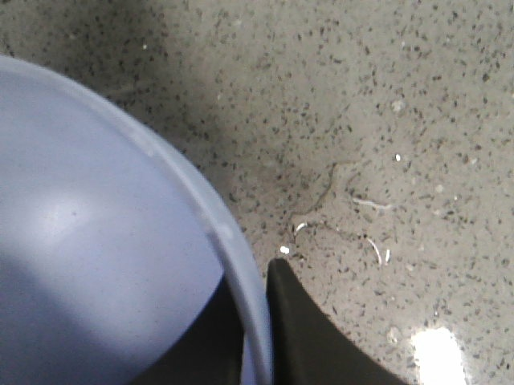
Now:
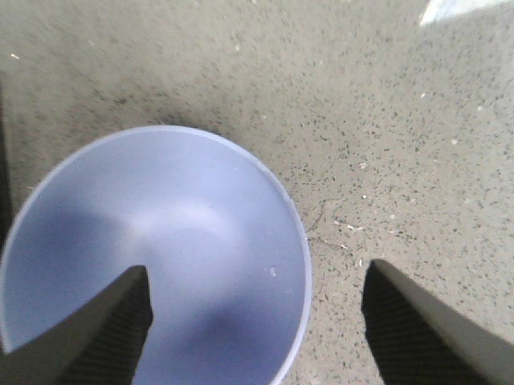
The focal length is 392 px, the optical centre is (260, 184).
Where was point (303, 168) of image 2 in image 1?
[301, 112]
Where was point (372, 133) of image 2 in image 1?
[415, 49]
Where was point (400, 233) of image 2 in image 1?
[449, 214]
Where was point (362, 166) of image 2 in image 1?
[396, 106]
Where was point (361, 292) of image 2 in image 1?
[385, 302]
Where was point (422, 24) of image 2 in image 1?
out of view
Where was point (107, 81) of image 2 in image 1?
out of view
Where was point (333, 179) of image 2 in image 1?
[349, 129]
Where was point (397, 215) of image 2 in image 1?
[447, 186]
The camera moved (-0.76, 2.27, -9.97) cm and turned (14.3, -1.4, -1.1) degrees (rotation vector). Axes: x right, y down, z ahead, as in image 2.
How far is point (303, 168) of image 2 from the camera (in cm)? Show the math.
In image 1: (301, 112)
Lens distortion: small
Corrected for the turn = (301, 112) rotated by (-14.3, 1.4, 1.1) degrees = (311, 211)
Disparity in y = 211 - 168 = 43 px
Pixels from centre = 211 - 184 = 27 px
Depth = (focal length · move down - pixels from centre · move ahead) / disparity = (392 · 2.27 - 27 · (-9.97)) / 43 = (889.84 - (-269.19)) / 43 = 1159.03 / 43 = 27.0 cm
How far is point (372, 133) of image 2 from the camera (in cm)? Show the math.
In image 1: (415, 49)
Lens distortion: small
Corrected for the turn = (415, 49) rotated by (-14.3, 1.4, 1.1) degrees = (420, 154)
Disparity in x = 420 - 372 = 48 px
Pixels from centre = 420 - 260 = 160 px
Depth = (focal length · move right - pixels from centre · move ahead) / disparity = (392 · (-0.76) - 160 · (-9.97)) / 48 = (-297.92 - (-1595.2)) / 48 = 1297.28 / 48 = 27.0 cm
